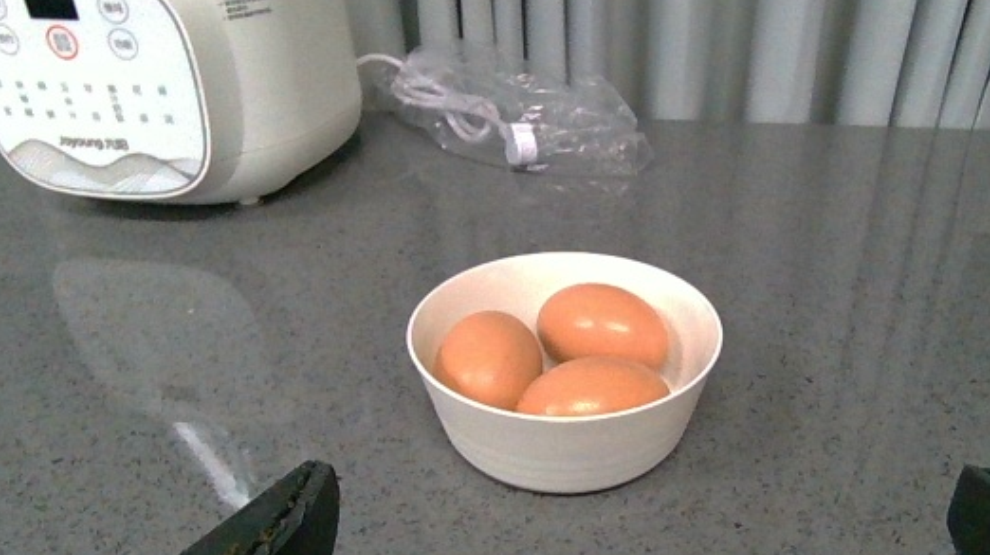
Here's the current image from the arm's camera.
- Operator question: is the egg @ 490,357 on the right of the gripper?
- no
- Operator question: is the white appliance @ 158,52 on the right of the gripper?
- no
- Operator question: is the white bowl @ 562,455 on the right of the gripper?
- no
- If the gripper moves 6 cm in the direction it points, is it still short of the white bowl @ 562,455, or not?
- yes
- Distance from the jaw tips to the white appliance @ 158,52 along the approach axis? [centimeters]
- 35.6 cm
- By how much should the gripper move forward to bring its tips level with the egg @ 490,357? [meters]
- 0.161 m
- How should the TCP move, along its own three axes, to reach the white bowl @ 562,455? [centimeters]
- 1.1 cm left, 9.6 cm down and 11.9 cm forward
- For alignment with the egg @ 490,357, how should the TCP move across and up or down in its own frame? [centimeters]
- 3.8 cm left and 8.4 cm down
